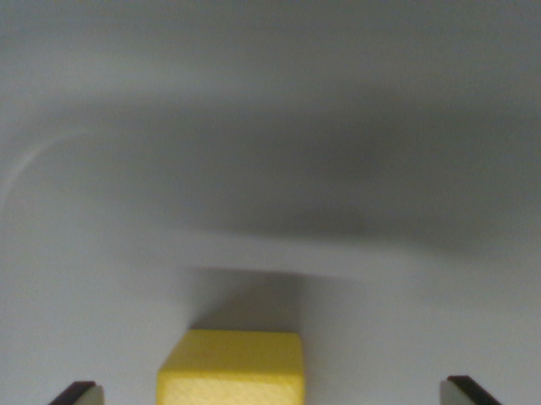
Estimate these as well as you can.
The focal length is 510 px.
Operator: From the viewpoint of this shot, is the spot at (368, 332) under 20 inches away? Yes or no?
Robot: Yes
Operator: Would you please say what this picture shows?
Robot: A yellow block sits on a smooth, pale grey surface, with dark gripper tips at the lower edges of the picture.
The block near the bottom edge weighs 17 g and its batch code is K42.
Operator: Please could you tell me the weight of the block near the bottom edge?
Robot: 17 g
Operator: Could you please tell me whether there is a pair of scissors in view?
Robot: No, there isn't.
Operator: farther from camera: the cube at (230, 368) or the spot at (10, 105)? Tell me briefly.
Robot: The spot at (10, 105), by depth.
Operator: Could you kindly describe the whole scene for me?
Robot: The view is filled mostly by a smooth, pale grey surface with soft shadows across it. A yellow block is near the bottom, partly cut off by the edge of the picture. Dark tips of a gripper appear at the lower left and lower right.
